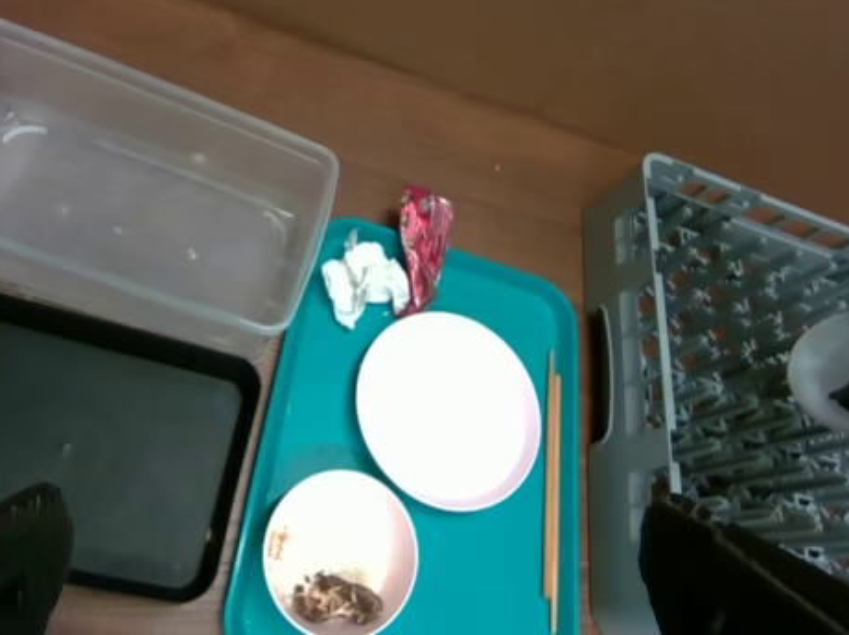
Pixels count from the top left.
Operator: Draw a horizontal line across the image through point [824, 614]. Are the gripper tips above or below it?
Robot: Above
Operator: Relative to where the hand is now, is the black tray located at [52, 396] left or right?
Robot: Left
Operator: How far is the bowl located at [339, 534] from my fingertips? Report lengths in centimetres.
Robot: 41.5 centimetres
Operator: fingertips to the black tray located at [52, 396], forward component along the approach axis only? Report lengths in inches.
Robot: 12.5 inches
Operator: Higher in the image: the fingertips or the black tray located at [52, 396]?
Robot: The black tray located at [52, 396]
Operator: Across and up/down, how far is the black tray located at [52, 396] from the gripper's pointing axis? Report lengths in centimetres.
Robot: Left by 24.2 centimetres / down by 19.8 centimetres
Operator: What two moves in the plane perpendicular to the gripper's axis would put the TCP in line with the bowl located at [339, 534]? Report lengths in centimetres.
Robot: Left by 1.6 centimetres / down by 30.6 centimetres
